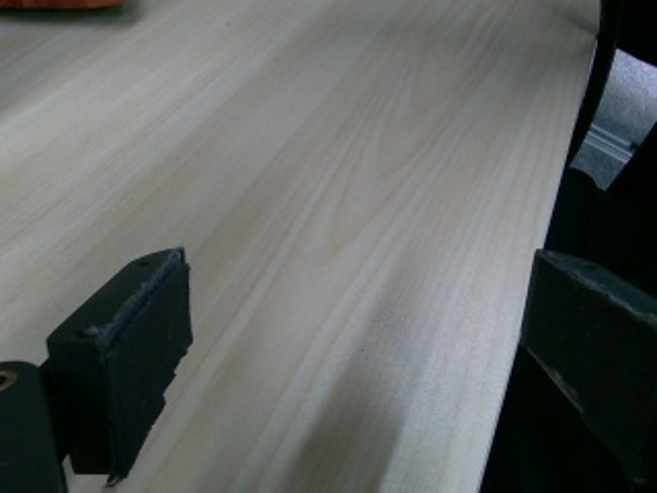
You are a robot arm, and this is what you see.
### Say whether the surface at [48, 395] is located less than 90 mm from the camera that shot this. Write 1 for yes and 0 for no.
1

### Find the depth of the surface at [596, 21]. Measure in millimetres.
280

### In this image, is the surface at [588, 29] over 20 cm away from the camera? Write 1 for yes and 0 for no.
1

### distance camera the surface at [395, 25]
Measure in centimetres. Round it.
23

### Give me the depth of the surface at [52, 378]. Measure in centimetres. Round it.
6

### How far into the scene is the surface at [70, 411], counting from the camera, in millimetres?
63

